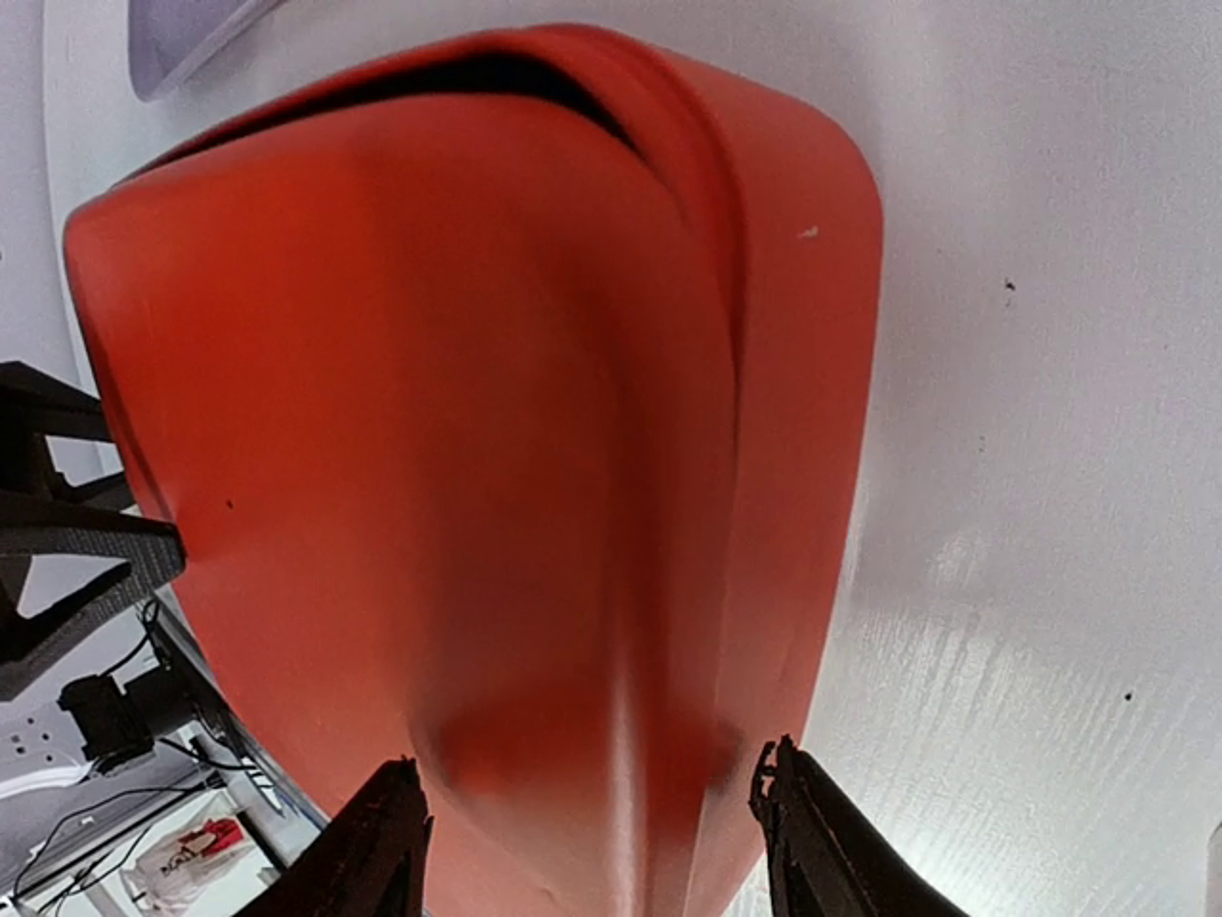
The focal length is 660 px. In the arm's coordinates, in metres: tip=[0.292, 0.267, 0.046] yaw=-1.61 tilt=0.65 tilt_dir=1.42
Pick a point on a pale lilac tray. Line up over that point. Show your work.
Pale lilac tray: pixel (176, 37)
Spot straight below the gripper: (737, 636)
Error right in the image ≈ -0.243 m
Error up in the image ≈ 0.175 m
Image right, in the arm's axes = (cos(yaw), sin(yaw)) = (cos(-1.61), sin(-1.61)) = (-0.039, -0.999)
Image up, in the arm's axes = (-sin(yaw), cos(yaw)) = (0.999, -0.039)
Move = error right · image right + error up · image up = -0.243 · (-0.039, -0.999) + 0.175 · (0.999, -0.039) = (0.184, 0.236) m
Goal = tip + move = (0.292, 0.267) + (0.184, 0.236) = (0.476, 0.503) m
Distance to move = √(0.184² + 0.236²) = 0.299 m
Lined up already (within 0.02 m)? 0.299 ≥ 0.02, so no
